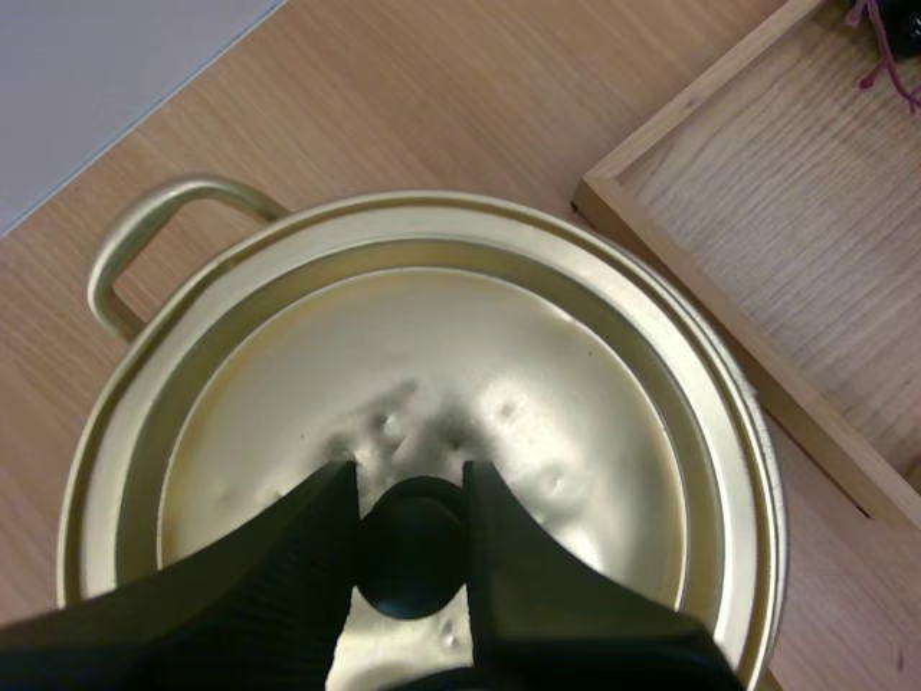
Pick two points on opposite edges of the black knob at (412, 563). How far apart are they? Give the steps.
Real span: about 2.8 cm
Edges: (412, 478), (412, 619)
Apparent span = 619 - 478 = 141 px
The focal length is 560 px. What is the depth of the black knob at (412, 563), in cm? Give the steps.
Distance from the camera = focal length * real span / apparent span = 560 * 2.8 / 141 = 11.1 cm
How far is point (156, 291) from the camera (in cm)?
22.4
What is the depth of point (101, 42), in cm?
23.9
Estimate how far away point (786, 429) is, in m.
0.203
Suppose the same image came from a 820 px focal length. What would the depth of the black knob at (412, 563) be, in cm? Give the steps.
Distance from the camera = focal length * real span / apparent span = 820 * 2.8 / 141 = 16.3 cm
